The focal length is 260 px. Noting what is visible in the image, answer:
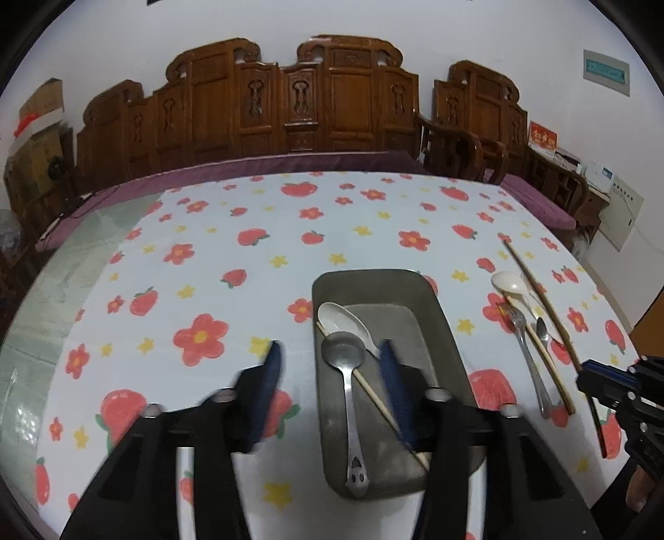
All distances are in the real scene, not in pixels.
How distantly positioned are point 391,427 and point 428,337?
10.4 centimetres

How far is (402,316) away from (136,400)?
1.036ft

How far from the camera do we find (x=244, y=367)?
0.771ft

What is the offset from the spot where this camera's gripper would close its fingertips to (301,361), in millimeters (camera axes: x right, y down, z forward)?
(-29, 44, 114)

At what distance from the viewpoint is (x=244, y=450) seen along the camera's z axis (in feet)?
0.21

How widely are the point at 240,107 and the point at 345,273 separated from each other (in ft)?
3.91

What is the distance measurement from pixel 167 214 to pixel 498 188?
927 millimetres

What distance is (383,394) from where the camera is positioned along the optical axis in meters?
0.22

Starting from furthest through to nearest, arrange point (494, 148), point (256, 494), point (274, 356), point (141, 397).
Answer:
1. point (494, 148)
2. point (141, 397)
3. point (256, 494)
4. point (274, 356)

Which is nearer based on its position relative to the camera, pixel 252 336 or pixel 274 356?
pixel 274 356

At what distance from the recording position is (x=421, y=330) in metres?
0.27

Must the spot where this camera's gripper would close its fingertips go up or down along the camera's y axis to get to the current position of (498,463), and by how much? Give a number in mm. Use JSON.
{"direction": "down", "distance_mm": 17}

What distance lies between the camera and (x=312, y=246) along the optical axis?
14.95 inches

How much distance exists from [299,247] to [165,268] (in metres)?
0.22

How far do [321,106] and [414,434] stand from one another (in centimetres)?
130.6

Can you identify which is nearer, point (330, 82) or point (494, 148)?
point (494, 148)

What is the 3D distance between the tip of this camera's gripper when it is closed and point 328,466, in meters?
0.12

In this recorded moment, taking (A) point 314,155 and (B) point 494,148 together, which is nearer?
(B) point 494,148

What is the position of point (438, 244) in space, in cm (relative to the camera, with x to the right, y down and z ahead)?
(17.8, -6.4, 39.6)

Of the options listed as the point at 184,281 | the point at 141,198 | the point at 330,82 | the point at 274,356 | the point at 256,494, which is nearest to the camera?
the point at 274,356

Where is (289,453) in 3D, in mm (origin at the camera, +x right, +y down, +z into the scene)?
(-35, 144, 177)

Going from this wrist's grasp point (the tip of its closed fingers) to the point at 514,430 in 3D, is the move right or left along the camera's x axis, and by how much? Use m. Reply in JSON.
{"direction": "right", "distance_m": 0.056}

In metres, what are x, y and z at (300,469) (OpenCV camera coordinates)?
(-0.026, 0.153, 0.168)

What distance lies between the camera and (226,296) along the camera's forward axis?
0.995 feet

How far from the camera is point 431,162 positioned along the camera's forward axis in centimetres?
96.2

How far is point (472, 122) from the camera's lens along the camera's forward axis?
1067 millimetres

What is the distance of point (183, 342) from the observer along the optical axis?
0.25 m
